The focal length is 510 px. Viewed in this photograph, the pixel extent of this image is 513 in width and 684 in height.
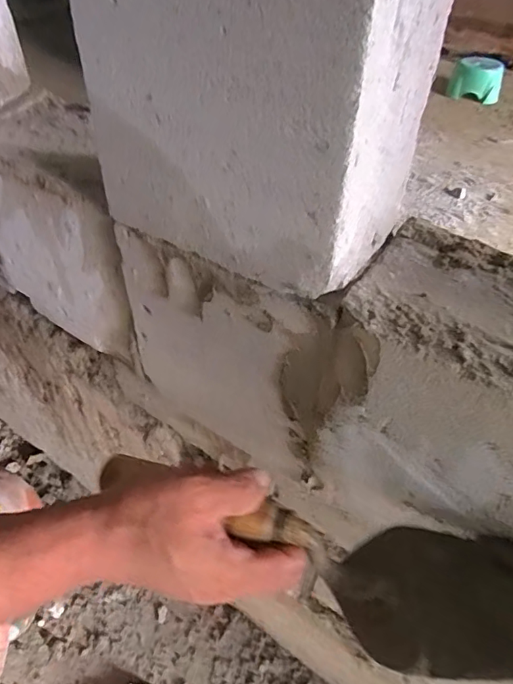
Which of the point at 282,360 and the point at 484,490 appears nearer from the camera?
the point at 484,490

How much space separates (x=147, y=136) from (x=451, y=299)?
0.644 ft

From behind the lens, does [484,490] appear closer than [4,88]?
Yes

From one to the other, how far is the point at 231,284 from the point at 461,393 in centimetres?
14.4

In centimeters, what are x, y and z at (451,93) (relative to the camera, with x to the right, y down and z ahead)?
(86.3, -112.4, 232.0)

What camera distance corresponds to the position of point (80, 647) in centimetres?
77.1

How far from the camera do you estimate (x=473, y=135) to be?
6.736ft

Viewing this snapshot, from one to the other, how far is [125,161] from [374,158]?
0.491 ft

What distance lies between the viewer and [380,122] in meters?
0.238

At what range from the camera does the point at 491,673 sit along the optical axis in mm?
263

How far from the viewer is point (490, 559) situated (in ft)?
1.028

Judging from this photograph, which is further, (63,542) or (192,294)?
(192,294)

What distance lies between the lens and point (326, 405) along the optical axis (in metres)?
0.338

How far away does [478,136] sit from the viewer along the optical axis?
2.048 metres

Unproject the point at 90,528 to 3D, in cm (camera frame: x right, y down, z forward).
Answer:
(-9.2, 10.1, 27.2)

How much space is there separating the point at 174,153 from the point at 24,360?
51.4 centimetres

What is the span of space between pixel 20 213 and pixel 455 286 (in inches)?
14.19

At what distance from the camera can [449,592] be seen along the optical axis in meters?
0.302

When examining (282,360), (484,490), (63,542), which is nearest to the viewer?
(63,542)

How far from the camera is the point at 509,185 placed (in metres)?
1.765

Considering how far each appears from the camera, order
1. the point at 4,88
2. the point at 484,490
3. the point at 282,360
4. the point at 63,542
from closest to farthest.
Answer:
the point at 63,542
the point at 484,490
the point at 282,360
the point at 4,88

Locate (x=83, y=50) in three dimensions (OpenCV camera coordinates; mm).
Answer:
(-96, -161, 266)

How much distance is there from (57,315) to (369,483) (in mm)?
357
